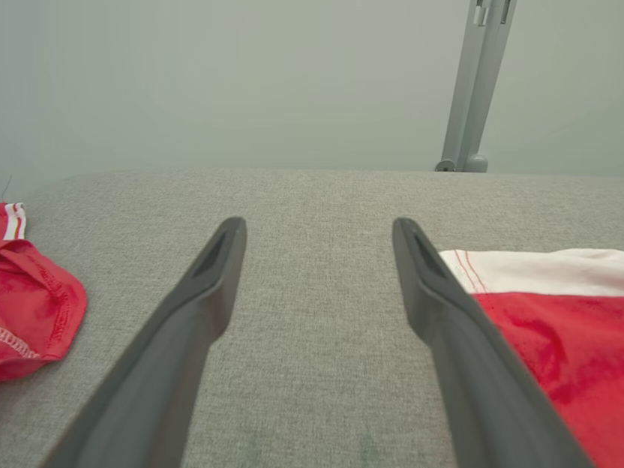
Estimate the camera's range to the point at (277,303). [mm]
Maybe 227 mm.
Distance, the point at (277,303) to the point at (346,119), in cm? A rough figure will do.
Around 49 cm.
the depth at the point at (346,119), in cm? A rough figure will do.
64 cm.
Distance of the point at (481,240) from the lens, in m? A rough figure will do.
That's 0.27 m.
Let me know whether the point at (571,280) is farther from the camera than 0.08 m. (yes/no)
yes
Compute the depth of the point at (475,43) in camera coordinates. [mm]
556 mm or so.
